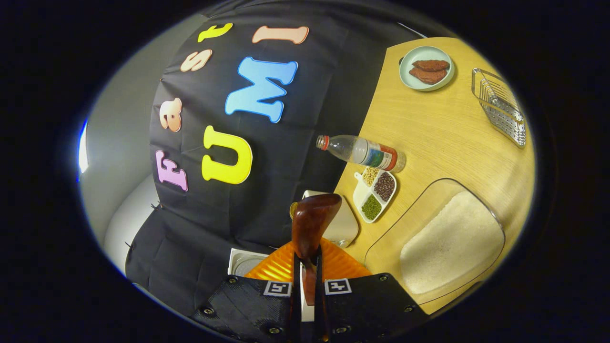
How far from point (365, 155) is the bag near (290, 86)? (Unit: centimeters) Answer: Not visible.
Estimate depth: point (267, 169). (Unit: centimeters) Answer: 76.7 centimeters.
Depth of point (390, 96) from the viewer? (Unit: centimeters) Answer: 40.1 centimeters.
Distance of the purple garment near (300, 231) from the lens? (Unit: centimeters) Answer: Not in view.
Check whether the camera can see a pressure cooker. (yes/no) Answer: No.
